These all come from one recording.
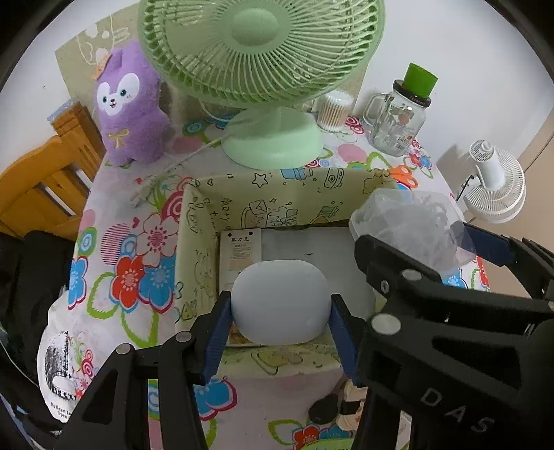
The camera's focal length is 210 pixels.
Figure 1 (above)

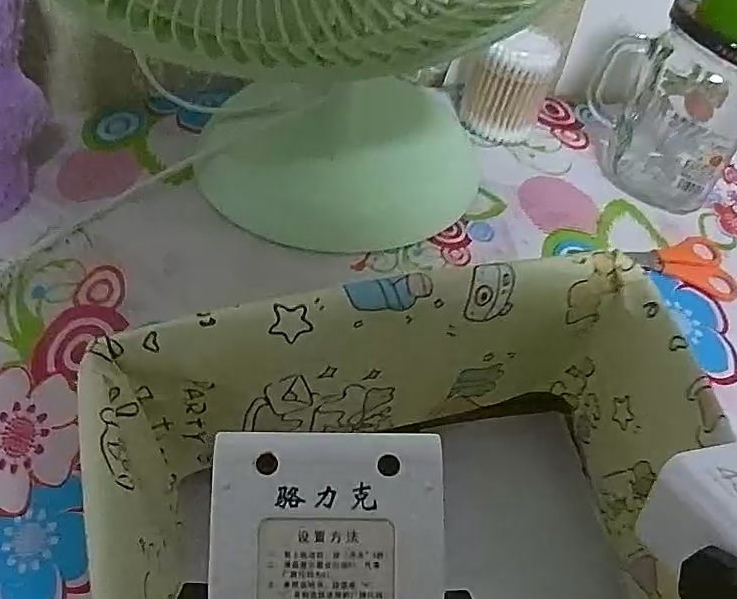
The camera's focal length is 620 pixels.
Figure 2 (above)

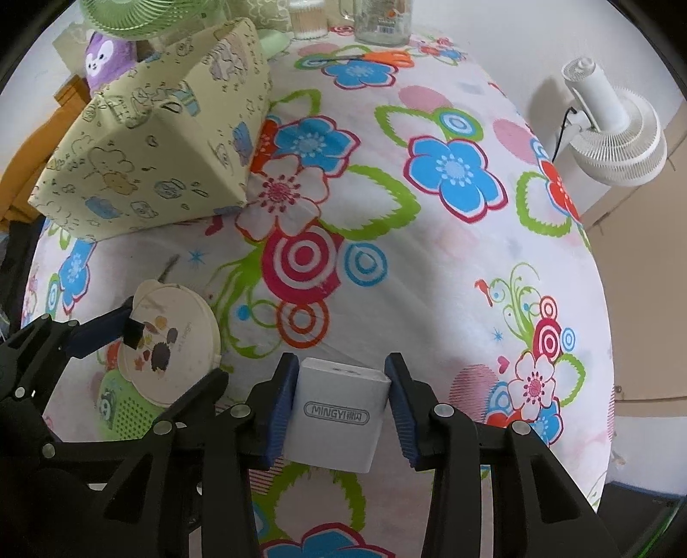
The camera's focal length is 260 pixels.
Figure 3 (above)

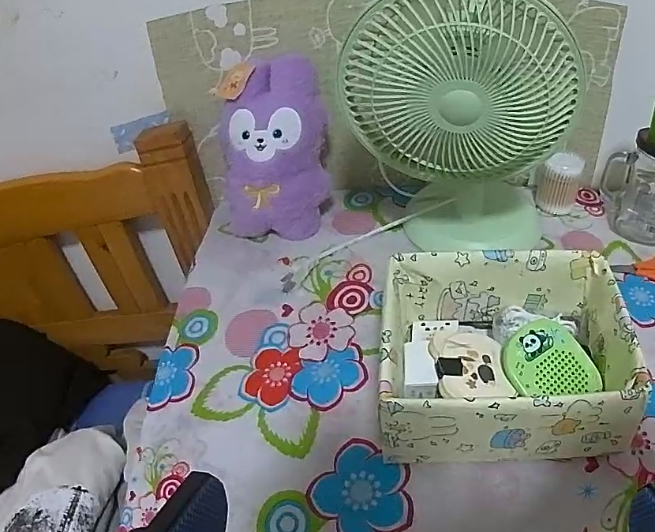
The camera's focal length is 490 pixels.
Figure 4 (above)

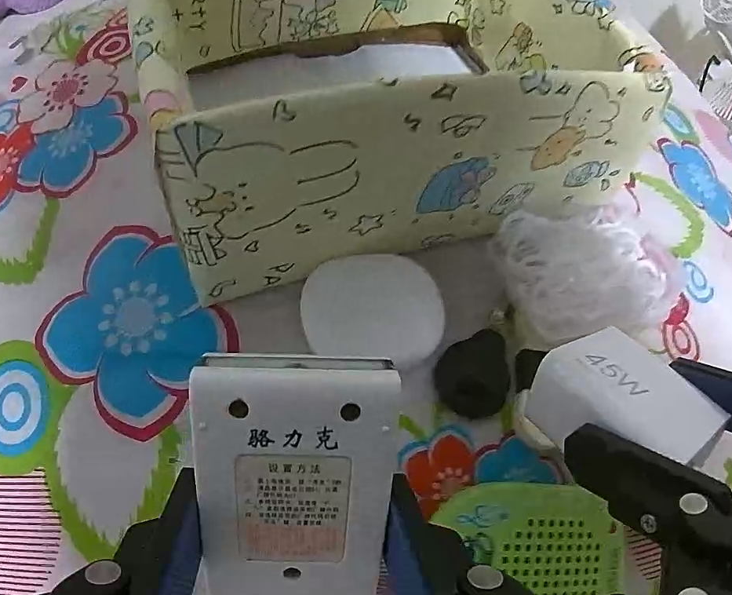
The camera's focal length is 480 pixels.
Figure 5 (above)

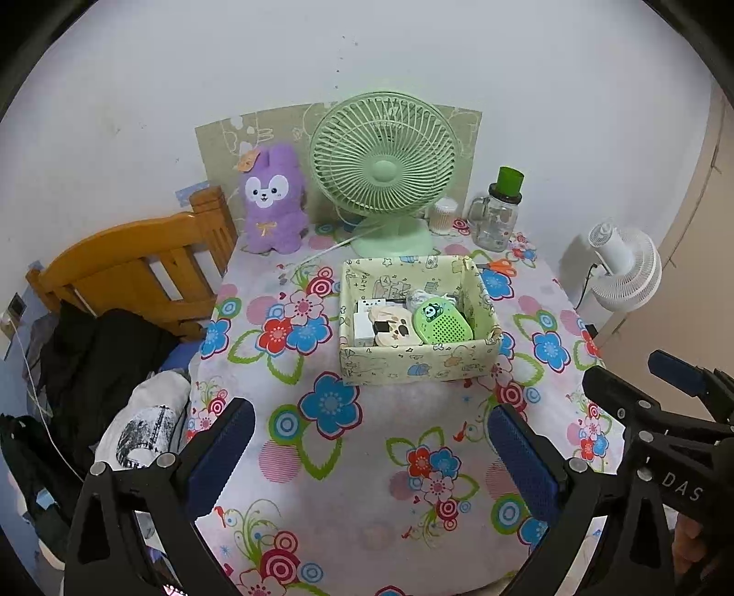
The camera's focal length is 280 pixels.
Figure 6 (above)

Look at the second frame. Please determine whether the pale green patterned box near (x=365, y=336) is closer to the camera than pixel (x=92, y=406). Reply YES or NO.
NO
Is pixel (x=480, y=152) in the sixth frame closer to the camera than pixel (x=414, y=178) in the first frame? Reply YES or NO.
NO
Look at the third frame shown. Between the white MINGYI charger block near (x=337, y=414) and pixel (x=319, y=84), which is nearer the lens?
the white MINGYI charger block near (x=337, y=414)
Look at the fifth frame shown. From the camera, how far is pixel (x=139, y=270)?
approx. 0.189 m
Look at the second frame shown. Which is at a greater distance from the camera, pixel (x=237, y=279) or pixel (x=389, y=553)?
pixel (x=237, y=279)
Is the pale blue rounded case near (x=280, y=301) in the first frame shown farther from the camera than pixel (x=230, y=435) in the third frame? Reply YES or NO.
YES
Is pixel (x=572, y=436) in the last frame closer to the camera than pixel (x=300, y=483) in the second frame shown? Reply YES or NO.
NO
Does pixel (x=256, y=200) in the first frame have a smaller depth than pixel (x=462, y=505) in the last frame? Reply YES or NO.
YES
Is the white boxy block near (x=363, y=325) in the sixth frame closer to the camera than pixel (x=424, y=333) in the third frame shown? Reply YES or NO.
NO
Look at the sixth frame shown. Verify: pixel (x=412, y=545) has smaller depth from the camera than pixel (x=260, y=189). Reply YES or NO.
YES
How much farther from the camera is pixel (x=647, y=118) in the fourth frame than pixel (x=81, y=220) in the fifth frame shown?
0.359 m
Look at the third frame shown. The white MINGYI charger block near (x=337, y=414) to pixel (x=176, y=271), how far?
approx. 0.142 m
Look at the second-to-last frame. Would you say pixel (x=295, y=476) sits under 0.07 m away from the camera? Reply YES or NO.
NO
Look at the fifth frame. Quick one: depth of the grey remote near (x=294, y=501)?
approx. 0.096 m
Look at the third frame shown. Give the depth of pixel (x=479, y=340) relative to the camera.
approx. 0.134 m
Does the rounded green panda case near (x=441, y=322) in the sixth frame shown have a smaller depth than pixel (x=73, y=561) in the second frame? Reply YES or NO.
NO
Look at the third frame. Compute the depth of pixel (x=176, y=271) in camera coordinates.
approx. 0.157 m
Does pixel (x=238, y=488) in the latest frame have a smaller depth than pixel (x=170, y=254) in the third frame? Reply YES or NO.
NO
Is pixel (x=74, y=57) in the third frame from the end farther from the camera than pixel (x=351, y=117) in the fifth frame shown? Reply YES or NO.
YES
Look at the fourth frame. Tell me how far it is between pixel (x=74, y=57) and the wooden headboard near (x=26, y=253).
approx. 0.356 m
